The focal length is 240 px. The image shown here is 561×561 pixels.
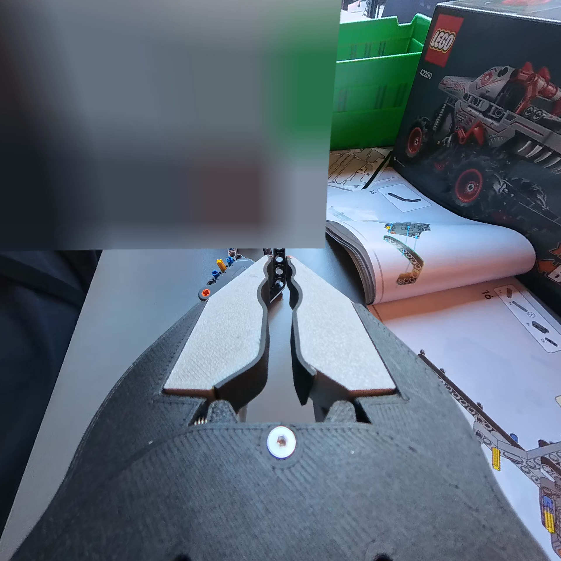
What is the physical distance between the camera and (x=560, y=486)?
4.88 inches

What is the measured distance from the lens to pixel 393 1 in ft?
3.999

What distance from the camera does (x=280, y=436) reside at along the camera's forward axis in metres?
0.052

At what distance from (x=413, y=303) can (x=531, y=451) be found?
103 millimetres

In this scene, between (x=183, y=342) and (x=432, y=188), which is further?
(x=432, y=188)

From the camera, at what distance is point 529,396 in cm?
14.9

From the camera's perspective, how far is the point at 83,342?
0.198 m

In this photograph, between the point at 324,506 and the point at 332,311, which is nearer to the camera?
the point at 324,506

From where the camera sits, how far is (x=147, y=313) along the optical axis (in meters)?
0.211

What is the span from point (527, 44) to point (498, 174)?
0.259 ft

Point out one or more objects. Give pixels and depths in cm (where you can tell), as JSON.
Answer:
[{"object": "black holed beam", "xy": [278, 273]}, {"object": "assembly", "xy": [224, 273], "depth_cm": 18.6}, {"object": "green bin", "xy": [373, 91], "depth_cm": 28.1}]

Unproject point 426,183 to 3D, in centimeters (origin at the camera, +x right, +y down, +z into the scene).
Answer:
(16.3, -10.8, 26.3)

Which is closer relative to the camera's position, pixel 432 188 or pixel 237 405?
pixel 237 405

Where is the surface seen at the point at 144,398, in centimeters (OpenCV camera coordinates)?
(-3.6, 3.1, 6.2)

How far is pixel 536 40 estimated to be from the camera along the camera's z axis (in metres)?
0.149

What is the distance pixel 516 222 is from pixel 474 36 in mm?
146

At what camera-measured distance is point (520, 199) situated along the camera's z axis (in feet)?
0.592

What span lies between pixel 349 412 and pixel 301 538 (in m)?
0.026
